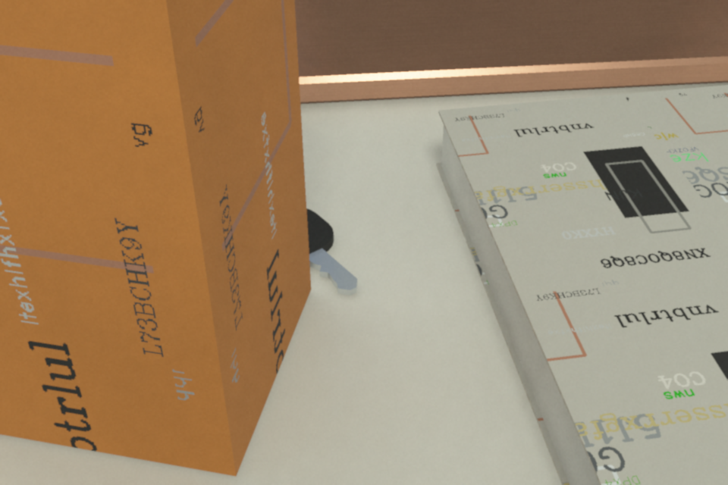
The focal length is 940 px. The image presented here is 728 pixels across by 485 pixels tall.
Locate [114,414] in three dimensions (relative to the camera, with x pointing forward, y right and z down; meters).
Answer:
(0.224, -0.060, 0.041)

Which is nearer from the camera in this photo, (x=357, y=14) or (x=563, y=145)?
(x=563, y=145)

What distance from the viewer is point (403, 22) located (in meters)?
0.40

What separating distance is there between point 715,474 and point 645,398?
0.02 meters

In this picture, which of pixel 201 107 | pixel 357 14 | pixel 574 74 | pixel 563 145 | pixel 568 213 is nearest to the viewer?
pixel 201 107

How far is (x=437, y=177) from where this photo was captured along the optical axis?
1.087ft

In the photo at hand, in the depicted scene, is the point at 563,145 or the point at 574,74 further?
the point at 574,74

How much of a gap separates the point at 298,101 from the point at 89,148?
77 millimetres

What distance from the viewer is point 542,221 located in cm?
27.2

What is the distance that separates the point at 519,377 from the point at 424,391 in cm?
2.6

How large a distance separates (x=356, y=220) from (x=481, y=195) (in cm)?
4.8

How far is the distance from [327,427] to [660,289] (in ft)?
0.31

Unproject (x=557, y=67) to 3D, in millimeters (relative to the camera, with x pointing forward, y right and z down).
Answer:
(372, 77, -69)

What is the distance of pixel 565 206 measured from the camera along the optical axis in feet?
0.91

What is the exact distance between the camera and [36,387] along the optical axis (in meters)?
0.22

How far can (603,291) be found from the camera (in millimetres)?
248

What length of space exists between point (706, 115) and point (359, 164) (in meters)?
0.12

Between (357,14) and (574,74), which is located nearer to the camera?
(574,74)

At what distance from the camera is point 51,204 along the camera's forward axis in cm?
18.6

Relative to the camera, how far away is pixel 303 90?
367 millimetres

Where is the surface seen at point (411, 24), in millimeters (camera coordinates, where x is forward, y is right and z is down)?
(402, 20, -94)

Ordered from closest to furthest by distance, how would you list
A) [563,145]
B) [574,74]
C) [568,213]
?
[568,213] < [563,145] < [574,74]

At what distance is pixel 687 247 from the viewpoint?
0.26 metres
